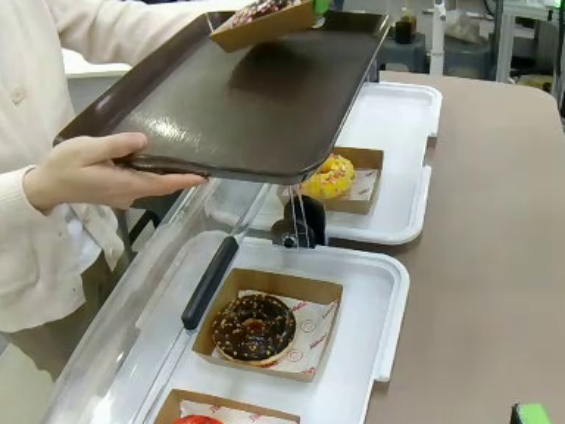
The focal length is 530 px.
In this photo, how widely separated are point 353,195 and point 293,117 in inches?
10.75

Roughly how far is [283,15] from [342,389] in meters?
0.421

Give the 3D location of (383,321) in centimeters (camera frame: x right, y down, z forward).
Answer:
(11.6, 12.5, 59.5)

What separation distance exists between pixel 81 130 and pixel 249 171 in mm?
213

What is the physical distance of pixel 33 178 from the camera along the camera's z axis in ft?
1.499

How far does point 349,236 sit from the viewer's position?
68.9cm

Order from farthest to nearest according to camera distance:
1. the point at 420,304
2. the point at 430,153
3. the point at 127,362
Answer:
the point at 430,153 → the point at 420,304 → the point at 127,362

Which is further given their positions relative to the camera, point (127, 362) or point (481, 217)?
point (481, 217)

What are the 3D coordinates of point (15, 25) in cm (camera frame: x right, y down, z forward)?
(-34.6, -24.8, 60.5)

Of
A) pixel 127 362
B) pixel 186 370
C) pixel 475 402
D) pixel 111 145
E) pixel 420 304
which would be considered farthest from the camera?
pixel 420 304

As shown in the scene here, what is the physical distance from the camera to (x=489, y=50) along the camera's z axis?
2.547 metres

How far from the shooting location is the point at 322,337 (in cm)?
58.8

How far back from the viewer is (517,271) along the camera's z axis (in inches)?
25.43

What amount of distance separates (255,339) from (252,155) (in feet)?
0.672

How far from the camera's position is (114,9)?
73.9cm

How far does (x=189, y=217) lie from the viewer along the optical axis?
50.4 cm

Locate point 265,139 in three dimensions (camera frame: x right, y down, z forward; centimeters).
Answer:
(-1.7, -7.1, 51.2)

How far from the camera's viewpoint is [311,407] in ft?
1.717

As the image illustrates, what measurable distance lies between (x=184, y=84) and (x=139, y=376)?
370mm

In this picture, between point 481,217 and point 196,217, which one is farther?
point 481,217

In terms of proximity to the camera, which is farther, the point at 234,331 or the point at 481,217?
the point at 481,217

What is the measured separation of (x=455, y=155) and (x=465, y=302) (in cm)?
32.1

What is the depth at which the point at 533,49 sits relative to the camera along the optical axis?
2.882 meters
